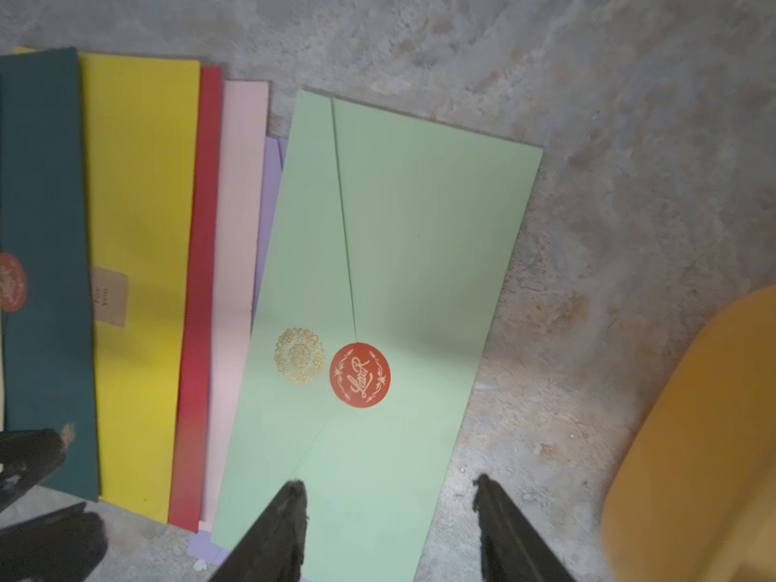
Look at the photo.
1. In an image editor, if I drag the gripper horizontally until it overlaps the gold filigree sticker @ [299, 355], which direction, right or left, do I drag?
left
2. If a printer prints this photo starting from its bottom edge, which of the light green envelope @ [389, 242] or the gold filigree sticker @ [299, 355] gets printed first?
the gold filigree sticker
